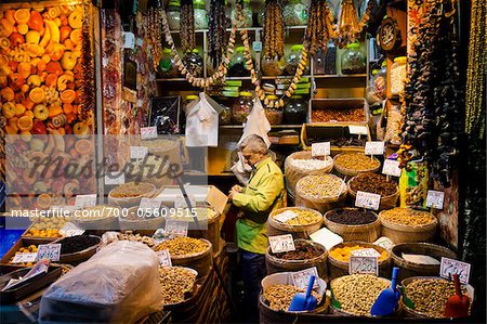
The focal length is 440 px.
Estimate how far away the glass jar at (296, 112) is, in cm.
534.0
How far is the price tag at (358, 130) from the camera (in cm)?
441.0
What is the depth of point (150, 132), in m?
4.70
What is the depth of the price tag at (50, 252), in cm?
285.7
